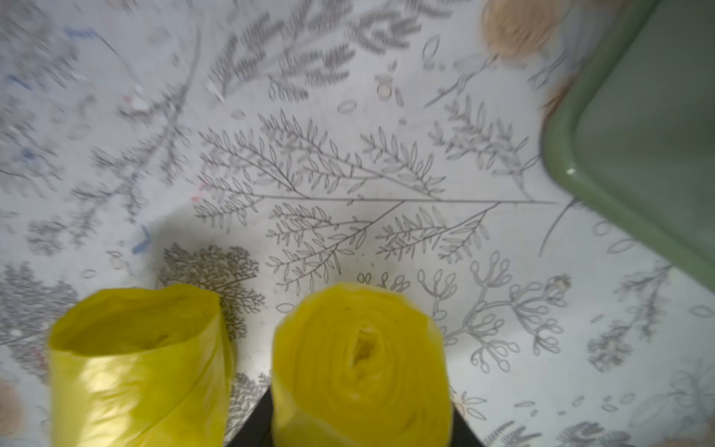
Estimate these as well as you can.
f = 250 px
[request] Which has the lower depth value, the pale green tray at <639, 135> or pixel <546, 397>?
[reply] The pale green tray at <639, 135>
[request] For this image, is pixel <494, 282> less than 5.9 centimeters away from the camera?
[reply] Nope
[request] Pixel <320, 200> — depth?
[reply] 11.1 centimeters
